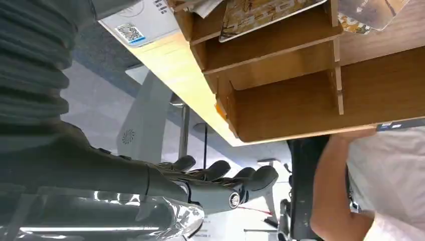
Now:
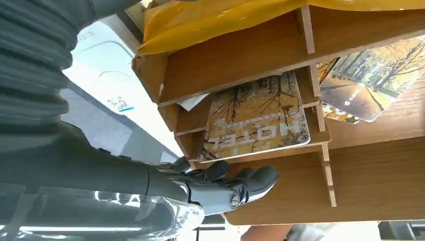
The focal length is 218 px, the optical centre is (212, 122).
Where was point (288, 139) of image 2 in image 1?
[307, 3]
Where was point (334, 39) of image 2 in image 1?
out of view
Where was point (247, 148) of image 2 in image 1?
[266, 20]
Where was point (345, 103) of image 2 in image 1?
[357, 10]
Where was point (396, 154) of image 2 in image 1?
[404, 63]
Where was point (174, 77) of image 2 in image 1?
out of view
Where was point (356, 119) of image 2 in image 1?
[366, 28]
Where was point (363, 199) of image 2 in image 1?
[368, 105]
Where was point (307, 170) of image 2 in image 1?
[316, 87]
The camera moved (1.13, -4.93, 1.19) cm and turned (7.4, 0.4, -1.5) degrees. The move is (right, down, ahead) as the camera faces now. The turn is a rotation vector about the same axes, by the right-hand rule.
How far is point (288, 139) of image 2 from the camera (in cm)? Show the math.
In image 1: (307, 3)
Lens distortion: small
Corrected for the turn = (307, 3) rotated by (-7.4, -0.4, 1.5) degrees = (302, 40)
Shift in y = 40 - 139 = -99 px
Pixels from centre = 40 - 122 = -82 px
Depth = (focal length * move down - pixels from centre * move ahead) / shift = (218 * (-4.93) - (-82) * 1.19) / (-99) = (-1074.74 - (-97.58)) / (-99) = -977.16 / (-99) = 9.9 cm
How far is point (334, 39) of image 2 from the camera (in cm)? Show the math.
In image 1: out of view, so can't triangulate
Depth ~ 11.3 cm
